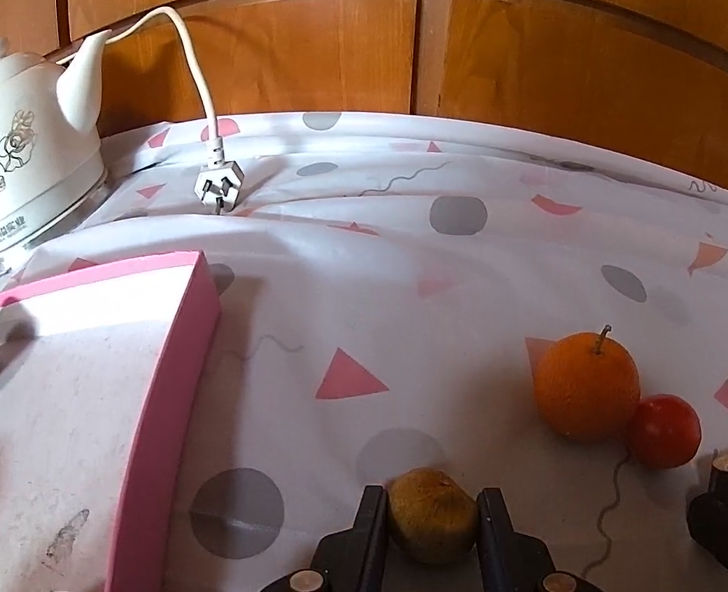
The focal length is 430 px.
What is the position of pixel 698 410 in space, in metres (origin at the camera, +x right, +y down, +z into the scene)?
(0.147, 0.044, 0.143)

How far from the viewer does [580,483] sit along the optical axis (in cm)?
12.0

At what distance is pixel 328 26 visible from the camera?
0.318m

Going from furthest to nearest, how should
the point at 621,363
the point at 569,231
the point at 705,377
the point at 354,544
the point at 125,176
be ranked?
the point at 125,176
the point at 569,231
the point at 705,377
the point at 621,363
the point at 354,544

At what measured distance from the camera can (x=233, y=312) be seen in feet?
0.608

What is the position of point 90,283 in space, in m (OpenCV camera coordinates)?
(-0.131, -0.013, 0.177)

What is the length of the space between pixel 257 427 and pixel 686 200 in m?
0.387

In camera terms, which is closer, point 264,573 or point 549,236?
point 264,573

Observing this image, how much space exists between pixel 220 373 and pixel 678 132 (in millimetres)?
417

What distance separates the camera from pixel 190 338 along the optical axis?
0.149m

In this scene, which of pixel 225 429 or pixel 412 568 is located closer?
pixel 412 568

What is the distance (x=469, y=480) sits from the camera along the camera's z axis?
123 mm

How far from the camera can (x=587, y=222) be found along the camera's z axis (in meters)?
0.219

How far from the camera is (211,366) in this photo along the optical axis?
160 mm

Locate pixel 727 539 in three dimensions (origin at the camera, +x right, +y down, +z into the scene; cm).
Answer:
(11.0, 6.9, 7.9)

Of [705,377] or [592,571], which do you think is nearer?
[592,571]

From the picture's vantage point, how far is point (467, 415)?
0.144 m

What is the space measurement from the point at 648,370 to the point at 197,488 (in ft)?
0.620

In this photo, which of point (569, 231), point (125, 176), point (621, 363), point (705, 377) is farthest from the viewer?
point (125, 176)

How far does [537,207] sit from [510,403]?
12.3cm

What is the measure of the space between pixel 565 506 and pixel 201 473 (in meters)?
0.119

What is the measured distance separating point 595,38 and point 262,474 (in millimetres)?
388

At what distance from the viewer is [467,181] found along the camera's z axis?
0.941 feet
